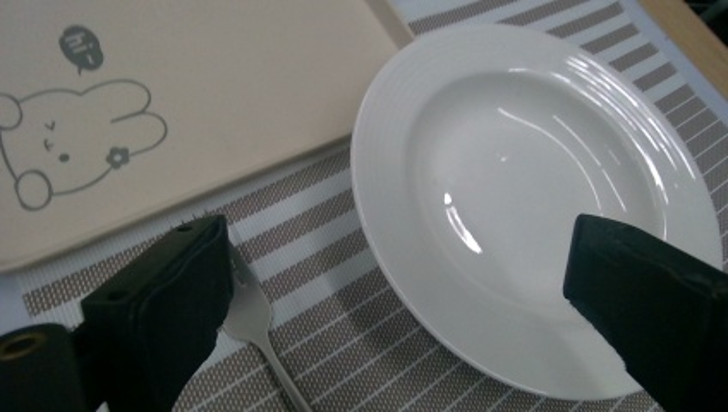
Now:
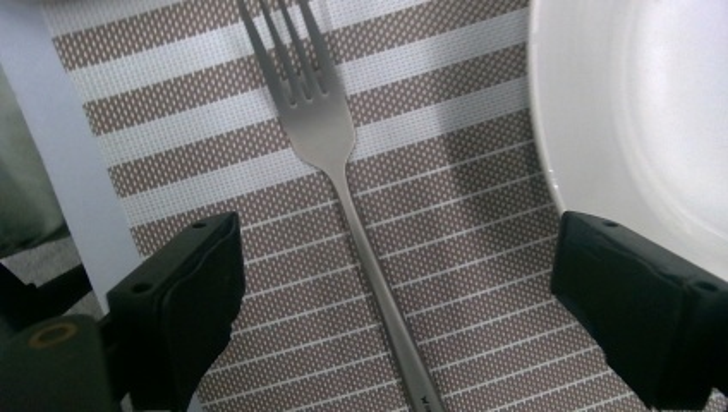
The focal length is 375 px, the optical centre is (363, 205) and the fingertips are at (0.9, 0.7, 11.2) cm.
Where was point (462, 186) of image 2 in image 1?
[359, 325]
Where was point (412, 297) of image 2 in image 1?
out of view
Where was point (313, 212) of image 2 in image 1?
[248, 379]
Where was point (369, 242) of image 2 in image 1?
[299, 391]
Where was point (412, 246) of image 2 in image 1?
[335, 385]
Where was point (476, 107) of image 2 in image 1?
[351, 269]
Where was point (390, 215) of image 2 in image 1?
[311, 364]
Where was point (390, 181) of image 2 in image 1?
[305, 336]
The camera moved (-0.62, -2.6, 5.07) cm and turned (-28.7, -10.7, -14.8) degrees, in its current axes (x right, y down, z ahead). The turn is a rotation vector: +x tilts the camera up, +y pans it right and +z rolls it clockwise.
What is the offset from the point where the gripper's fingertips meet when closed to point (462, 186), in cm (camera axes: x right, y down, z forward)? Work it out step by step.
In image 1: (359, 325)
Lens distortion: small
Corrected for the turn = (359, 325) rotated by (28.7, 10.7, 14.8) degrees = (424, 139)
Disparity in y = 139 - 186 = -47 px
Pixels from centre = 139 - 205 = -66 px
Depth = (focal length * move down - pixels from centre * move ahead) / disparity = (375 * (-2.6) - (-66) * 5.07) / (-47) = (-975 - (-334.62)) / (-47) = -640.38 / (-47) = 13.6 cm
Right of the camera = (x - centre x) * depth / focal length = (462 - 363) * 13.6 / 375 = 3.6 cm
Down from the camera = (y - centre y) * depth / focal length = (186 - 205) * 13.6 / 375 = -0.7 cm
Offset = (right, down, depth) - fingertips = (3.6, -0.7, 13.6) - (0.9, 0.7, 11.2) = (2.7, -1.4, 2.4) cm
Between the fingers? no
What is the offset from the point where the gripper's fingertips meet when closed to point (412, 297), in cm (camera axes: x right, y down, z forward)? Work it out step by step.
In image 1: out of view, so can't triangulate
Estimated depth ~ 14.4 cm
Right of the camera = (x - centre x) * depth / focal length = (412 - 363) * 14.4 / 375 = 1.9 cm
Down from the camera = (y - centre y) * depth / focal length = (297 - 205) * 14.4 / 375 = 3.5 cm
Offset = (right, down, depth) - fingertips = (1.9, 3.5, 14.4) - (0.9, 0.7, 11.2) = (1.0, 2.8, 3.2) cm
Between the fingers? no
